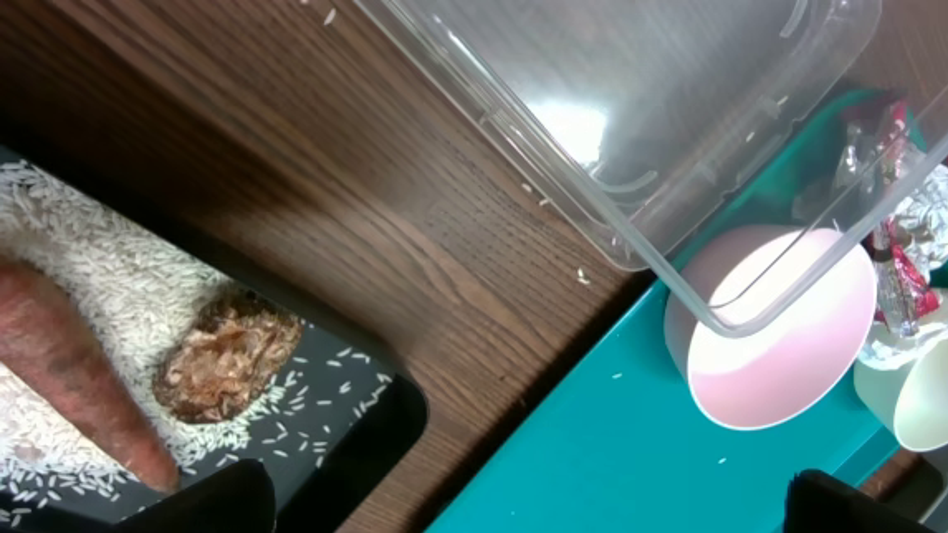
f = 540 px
Input: If you were moving the brown chunk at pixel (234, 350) instead, would you move it right or left, as the camera sees it, to put it dead centre?
A) right
B) left
Output: A
Input: Is the brown chunk's pixel x-coordinate greater than half the image width?
A) no
B) yes
Output: A
Input: To drag the teal tray at pixel (619, 504) toward the centre of the photo, which way should it be pulled, left or right?
A) left
B) right
Output: A
